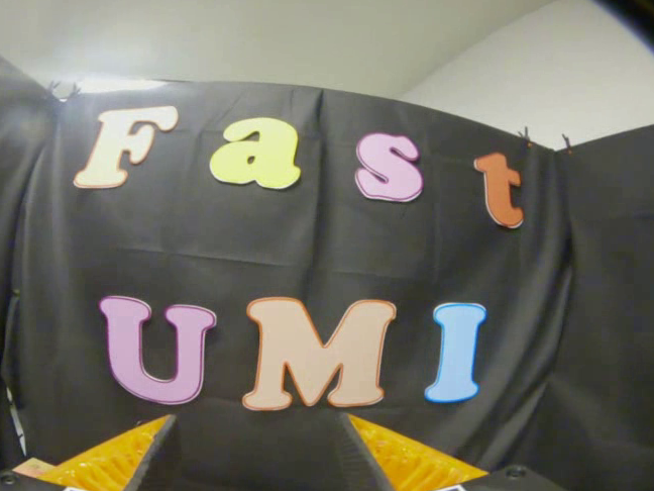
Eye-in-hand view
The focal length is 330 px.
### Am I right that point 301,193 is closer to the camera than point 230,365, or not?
No

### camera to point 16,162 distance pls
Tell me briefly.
The range from the camera to point 16,162 is 65.2 cm.

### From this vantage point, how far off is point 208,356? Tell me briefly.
The depth of point 208,356 is 69.5 cm.

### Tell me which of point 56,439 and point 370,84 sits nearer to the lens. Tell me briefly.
Looking at point 56,439 and point 370,84, the camera sits closer to point 56,439.

